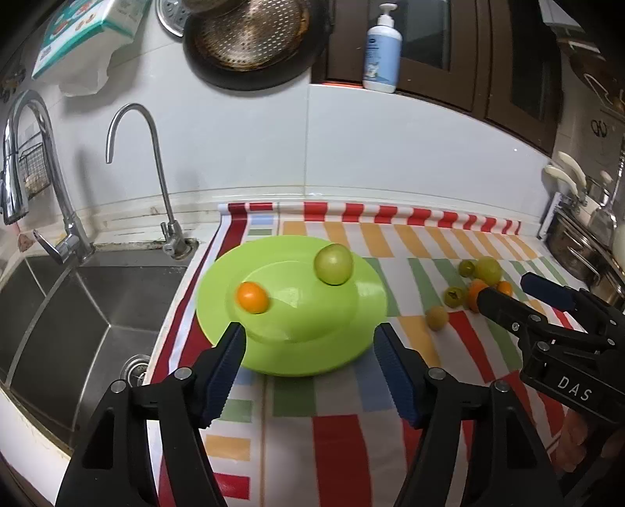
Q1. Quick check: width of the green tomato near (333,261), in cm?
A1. Approximately 4.8 cm.

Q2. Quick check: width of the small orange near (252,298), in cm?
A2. Approximately 3.8 cm.

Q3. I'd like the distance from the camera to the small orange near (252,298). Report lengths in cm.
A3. Approximately 24.7 cm.

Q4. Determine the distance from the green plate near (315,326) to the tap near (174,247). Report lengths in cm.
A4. Approximately 25.7 cm.

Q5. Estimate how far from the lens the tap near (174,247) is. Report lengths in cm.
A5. Approximately 33.9 cm.

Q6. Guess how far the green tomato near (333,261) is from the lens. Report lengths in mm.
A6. Approximately 277 mm.

